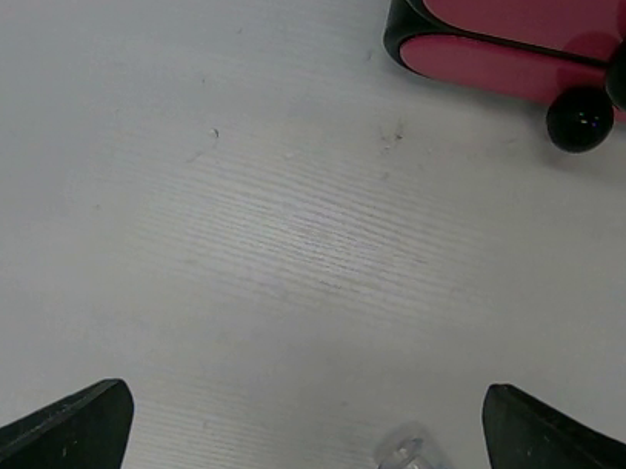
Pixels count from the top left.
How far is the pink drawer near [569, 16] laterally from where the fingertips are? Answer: 9.3cm right, roughly.
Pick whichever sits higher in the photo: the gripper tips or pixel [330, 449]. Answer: The gripper tips are higher in the photo.
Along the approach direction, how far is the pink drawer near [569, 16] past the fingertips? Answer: Roughly 14.4cm ahead of the tips.
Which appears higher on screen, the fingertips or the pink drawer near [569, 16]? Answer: In the shot, the pink drawer near [569, 16] appears higher than the fingertips.
